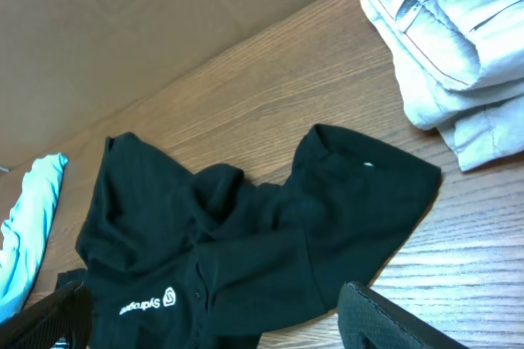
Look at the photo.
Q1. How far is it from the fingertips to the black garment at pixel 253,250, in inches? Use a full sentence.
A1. The black garment at pixel 253,250 is located 8.5 inches from the end effector's fingertips.

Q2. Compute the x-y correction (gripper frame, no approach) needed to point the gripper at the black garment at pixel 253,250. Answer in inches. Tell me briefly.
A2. Move the gripper 1.4 inches right and 4.6 inches down.

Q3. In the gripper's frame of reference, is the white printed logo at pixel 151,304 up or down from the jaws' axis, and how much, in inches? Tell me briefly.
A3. It's 9.5 inches down.

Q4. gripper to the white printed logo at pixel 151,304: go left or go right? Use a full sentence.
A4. To line up with the white printed logo at pixel 151,304, the gripper must shift left.

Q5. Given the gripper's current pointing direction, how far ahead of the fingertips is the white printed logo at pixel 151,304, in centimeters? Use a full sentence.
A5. Along where the gripper points, the separation between its tips and the white printed logo at pixel 151,304 is 23.4 centimeters.

